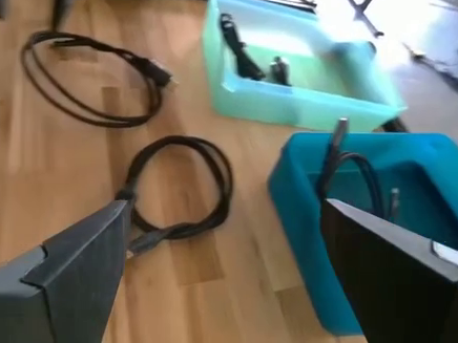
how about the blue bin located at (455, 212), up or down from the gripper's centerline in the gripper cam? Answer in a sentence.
In this camera frame, the fingers aim at the blue bin located at (455, 212) once they move down.
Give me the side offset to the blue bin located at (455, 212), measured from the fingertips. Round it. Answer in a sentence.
The horizontal offset in the image from the tool tip to the blue bin located at (455, 212) is 31 centimetres right.
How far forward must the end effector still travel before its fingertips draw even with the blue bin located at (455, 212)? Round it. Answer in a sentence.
Looking down the gripper's axis, the fingertips are behind the blue bin located at (455, 212) by 27 centimetres.
